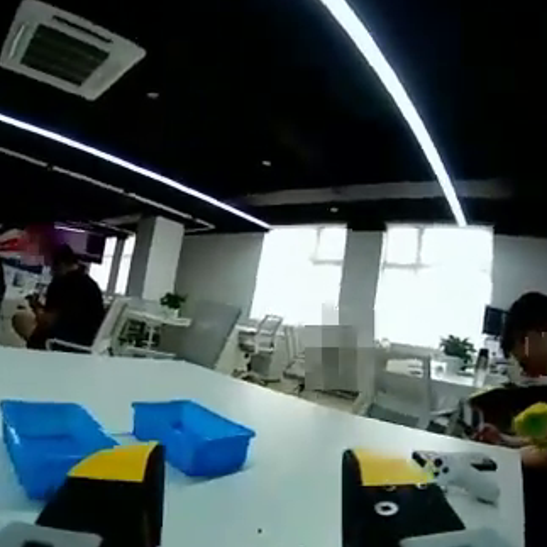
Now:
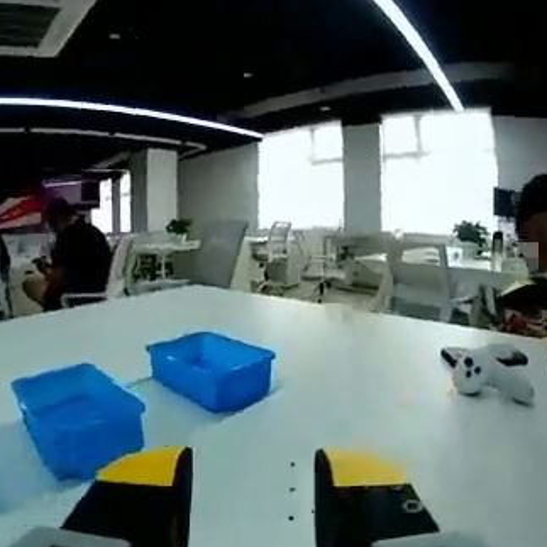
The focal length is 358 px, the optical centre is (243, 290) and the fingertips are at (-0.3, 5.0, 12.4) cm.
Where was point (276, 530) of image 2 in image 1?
out of view
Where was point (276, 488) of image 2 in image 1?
out of view
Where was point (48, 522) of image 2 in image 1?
[23, 518]
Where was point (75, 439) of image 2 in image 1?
[54, 471]
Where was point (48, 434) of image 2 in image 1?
[28, 459]
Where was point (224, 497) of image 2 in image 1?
out of view
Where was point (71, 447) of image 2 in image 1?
[49, 477]
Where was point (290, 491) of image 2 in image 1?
out of view
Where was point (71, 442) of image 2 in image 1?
[50, 473]
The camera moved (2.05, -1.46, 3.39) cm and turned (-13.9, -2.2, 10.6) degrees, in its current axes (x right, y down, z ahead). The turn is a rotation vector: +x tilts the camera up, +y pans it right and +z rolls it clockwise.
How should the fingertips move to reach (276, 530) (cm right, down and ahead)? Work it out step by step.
Match in image 1: out of view, so can't triangulate
Estimated depth ≈ 24.0 cm
Right of the camera ≈ 2.7 cm
Down from the camera ≈ 19.3 cm
Offset = (right, down, depth) − fingertips = (2.7, 19.3, 24.0) − (-0.3, 5.0, 12.4) = (3.0, 14.3, 11.6) cm
Between the fingers? no
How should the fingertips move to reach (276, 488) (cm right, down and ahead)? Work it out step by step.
Match in image 1: out of view, so can't triangulate
Estimated depth ≈ 29.2 cm
Right of the camera ≈ 3.0 cm
Down from the camera ≈ 18.1 cm
Offset = (right, down, depth) − fingertips = (3.0, 18.1, 29.2) − (-0.3, 5.0, 12.4) = (3.3, 13.1, 16.8) cm
Between the fingers? no
